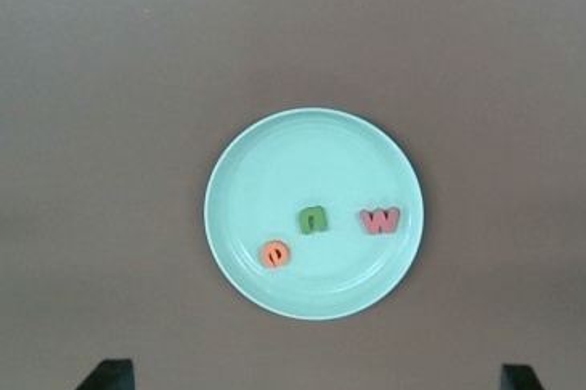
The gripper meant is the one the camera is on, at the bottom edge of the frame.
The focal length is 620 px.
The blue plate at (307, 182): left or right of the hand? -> left
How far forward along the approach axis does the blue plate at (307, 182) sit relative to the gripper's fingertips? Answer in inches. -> 16.3 inches
